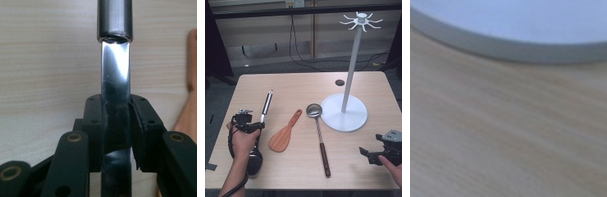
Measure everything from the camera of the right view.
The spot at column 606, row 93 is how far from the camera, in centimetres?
Looks like 19.8 centimetres.
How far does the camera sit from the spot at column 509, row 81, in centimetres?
Close to 19.7 centimetres.
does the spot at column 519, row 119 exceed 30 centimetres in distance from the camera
No
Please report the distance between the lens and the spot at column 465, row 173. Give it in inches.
6.6 inches or so.
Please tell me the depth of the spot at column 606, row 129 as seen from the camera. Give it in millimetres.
Estimated at 187 millimetres.
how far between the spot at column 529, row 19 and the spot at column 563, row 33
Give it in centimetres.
Roughly 1.7 centimetres.
